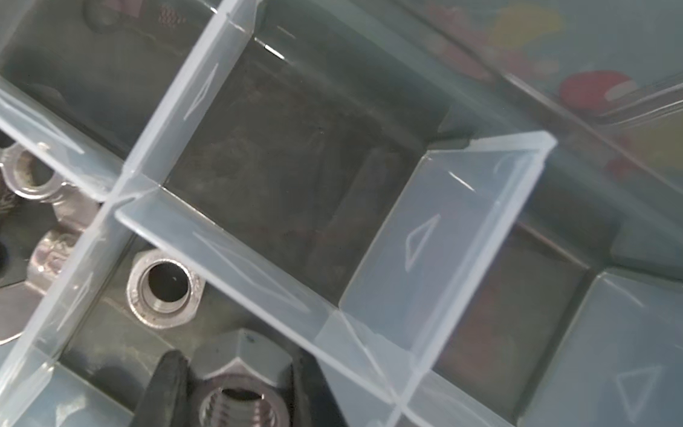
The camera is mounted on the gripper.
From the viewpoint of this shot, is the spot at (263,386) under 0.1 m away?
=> Yes.
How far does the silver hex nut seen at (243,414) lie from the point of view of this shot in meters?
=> 0.093 m.
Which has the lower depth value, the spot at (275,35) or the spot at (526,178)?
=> The spot at (526,178).
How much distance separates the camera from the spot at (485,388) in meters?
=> 0.167 m.
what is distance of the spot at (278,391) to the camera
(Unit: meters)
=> 0.085 m.
